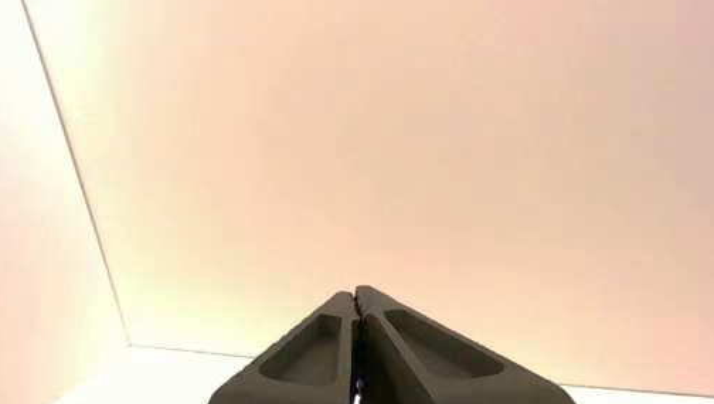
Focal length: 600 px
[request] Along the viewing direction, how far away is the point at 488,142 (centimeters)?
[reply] I'd estimate 64.1cm.
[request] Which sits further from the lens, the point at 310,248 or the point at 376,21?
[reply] The more distant is the point at 310,248.
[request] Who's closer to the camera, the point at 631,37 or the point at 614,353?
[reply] The point at 631,37.
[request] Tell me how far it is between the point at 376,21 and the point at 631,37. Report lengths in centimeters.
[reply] roughly 24.8cm
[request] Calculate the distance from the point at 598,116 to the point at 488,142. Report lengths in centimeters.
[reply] ~10.9cm
